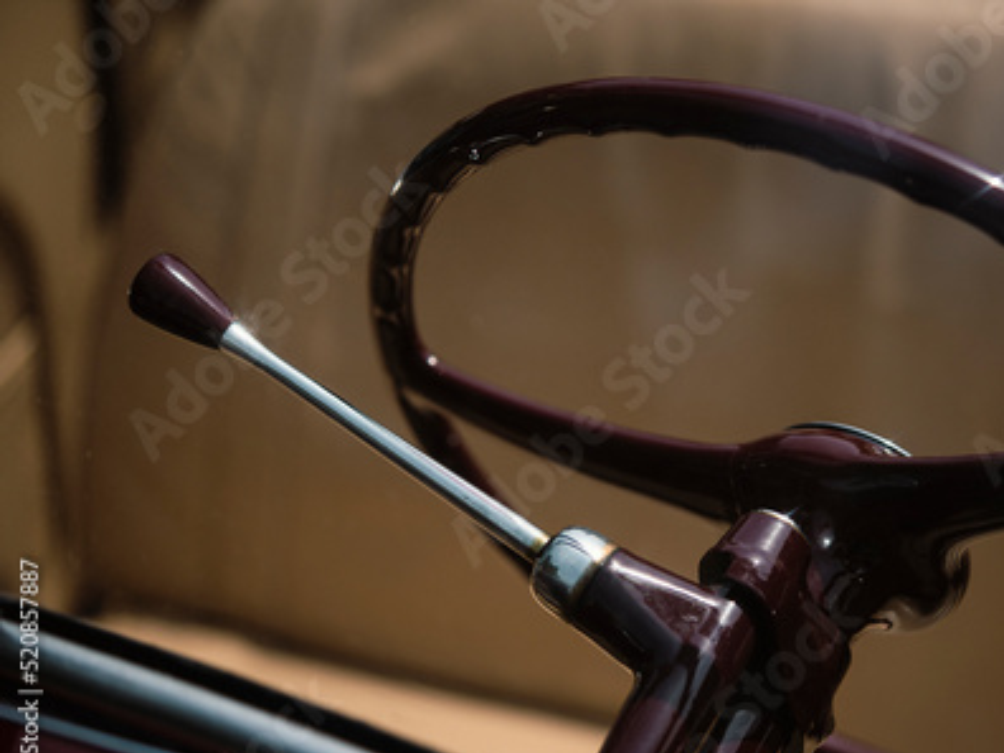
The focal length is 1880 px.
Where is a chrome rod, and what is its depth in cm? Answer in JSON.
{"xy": [394, 450], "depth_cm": 78.6}
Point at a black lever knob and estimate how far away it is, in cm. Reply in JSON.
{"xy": [178, 302], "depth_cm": 82.2}
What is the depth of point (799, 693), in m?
0.75
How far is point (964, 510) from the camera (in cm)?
78.9
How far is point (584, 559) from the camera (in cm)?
73.2
